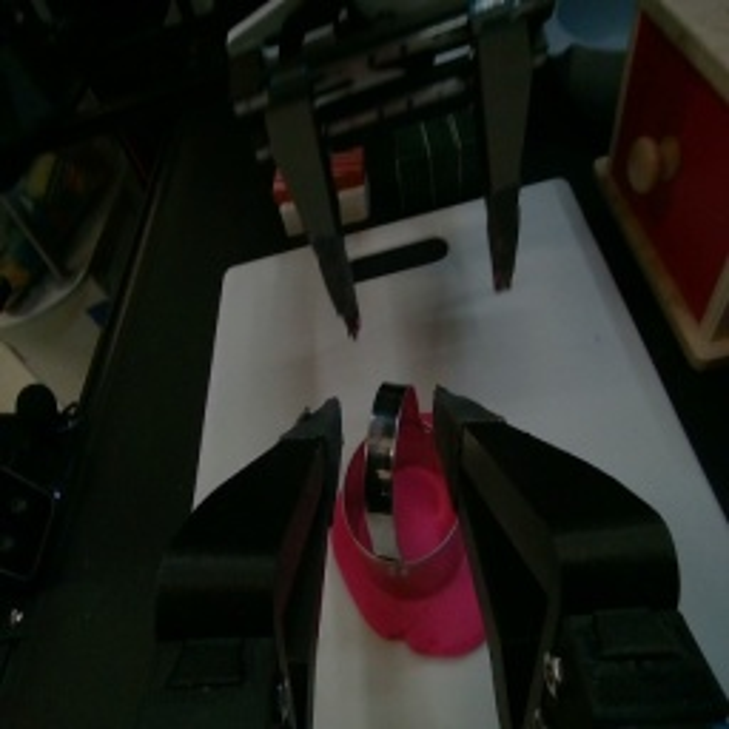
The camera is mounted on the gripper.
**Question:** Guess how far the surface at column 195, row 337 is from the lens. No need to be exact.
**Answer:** 14 inches or so.

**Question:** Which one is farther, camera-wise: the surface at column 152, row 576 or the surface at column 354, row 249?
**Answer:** That's the surface at column 354, row 249.

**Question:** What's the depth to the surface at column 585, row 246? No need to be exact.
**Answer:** Roughly 12 inches from the viewpoint.

